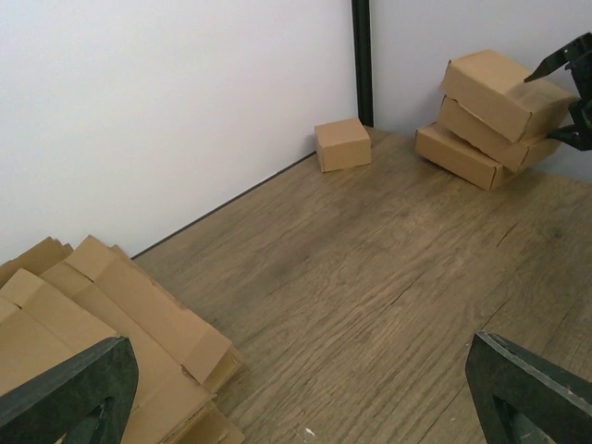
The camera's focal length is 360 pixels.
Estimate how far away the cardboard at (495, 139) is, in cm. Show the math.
Real span ≈ 18.7 cm
Opposite edges: (438, 117), (542, 158)
Apparent span = sqrt((542 - 438)^2 + (158 - 117)^2) = 112 px
Depth = focal length * real span / apparent span = 360 * 18.7 / 112 = 60.1 cm
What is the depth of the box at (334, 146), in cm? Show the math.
Real span ≈ 11.2 cm
Opposite edges: (316, 150), (369, 139)
Apparent span = sqrt((369 - 316)^2 + (150 - 139)^2) = 54 px
Depth = focal length * real span / apparent span = 360 * 11.2 / 54 = 74.7 cm
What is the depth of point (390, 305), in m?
0.477
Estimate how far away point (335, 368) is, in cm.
42.1
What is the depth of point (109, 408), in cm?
8.3
